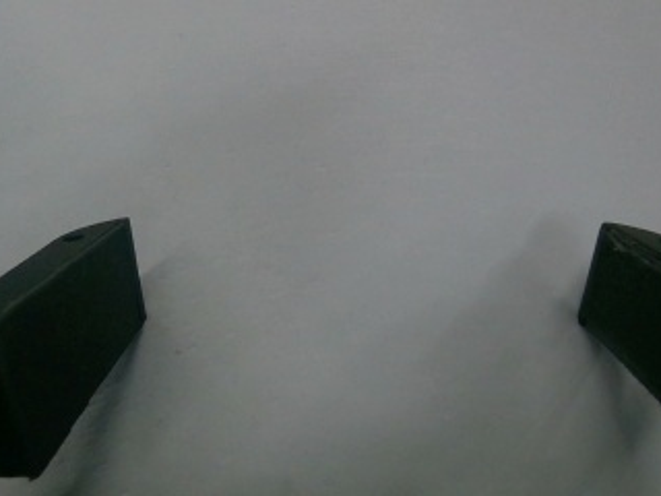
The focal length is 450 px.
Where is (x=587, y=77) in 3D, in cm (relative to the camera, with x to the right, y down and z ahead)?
(7.3, -4.8, 12.5)

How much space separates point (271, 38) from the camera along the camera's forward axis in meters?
0.128

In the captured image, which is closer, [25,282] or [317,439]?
[25,282]

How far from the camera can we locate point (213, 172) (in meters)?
0.110

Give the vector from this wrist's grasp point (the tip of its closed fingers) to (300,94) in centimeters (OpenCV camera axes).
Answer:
(-1.9, -4.8, 0.8)

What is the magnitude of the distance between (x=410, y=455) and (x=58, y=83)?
0.415 ft

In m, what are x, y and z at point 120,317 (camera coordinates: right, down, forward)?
(-0.036, 0.012, 0.078)

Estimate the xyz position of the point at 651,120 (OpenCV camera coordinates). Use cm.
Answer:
(8.7, -3.4, 12.0)

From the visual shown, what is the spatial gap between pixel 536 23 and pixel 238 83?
90mm

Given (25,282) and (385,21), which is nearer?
(25,282)

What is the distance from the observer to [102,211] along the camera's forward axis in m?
0.105

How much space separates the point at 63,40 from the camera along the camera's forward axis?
125 millimetres

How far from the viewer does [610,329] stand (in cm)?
7.8

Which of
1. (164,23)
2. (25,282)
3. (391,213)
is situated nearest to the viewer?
(25,282)

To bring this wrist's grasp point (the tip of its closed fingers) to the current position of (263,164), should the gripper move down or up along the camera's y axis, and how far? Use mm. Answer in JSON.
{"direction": "up", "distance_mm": 27}

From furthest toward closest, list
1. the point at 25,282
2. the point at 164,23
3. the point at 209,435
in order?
the point at 164,23, the point at 209,435, the point at 25,282

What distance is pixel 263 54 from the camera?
12.5cm

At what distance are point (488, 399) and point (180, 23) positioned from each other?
0.128 m

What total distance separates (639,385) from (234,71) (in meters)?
0.120

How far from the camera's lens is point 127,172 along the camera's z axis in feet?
0.357

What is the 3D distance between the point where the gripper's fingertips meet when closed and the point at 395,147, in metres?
0.033

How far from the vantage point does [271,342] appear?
93 millimetres

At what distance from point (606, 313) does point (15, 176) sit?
0.432 feet

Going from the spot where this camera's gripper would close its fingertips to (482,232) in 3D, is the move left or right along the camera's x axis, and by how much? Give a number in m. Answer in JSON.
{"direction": "right", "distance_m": 0.025}

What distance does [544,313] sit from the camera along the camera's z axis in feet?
0.322

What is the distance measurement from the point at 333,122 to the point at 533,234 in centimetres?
5.7
